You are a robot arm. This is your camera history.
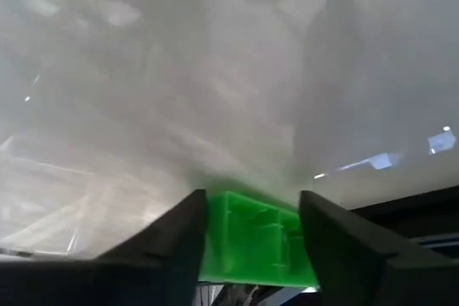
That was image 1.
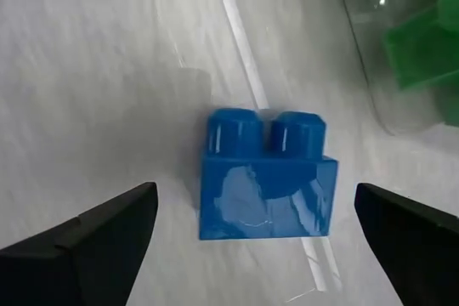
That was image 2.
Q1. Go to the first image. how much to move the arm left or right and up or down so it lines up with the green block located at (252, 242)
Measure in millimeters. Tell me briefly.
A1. Roughly 2 mm left and 13 mm down.

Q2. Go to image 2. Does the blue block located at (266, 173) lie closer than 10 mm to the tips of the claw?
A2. No

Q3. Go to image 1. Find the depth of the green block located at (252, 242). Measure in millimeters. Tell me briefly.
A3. I'd say 105 mm.

